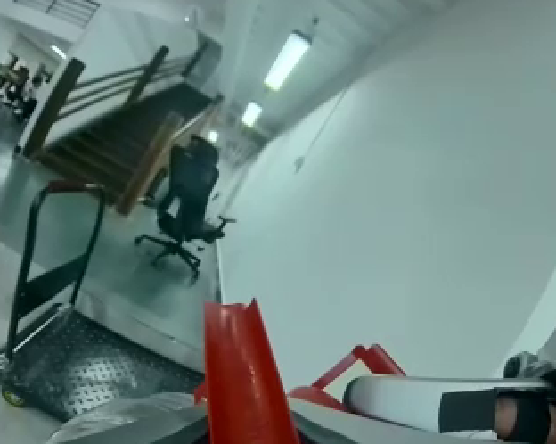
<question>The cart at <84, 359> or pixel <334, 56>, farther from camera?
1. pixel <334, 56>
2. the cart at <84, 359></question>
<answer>1</answer>
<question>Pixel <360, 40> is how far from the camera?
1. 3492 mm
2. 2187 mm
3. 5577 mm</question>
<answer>2</answer>
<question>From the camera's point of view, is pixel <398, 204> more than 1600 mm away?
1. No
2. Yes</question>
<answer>1</answer>
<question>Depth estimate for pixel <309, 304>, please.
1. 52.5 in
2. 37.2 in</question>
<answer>2</answer>
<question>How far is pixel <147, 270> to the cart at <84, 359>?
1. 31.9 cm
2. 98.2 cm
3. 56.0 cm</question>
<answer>2</answer>
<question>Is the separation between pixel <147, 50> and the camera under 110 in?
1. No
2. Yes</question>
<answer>1</answer>
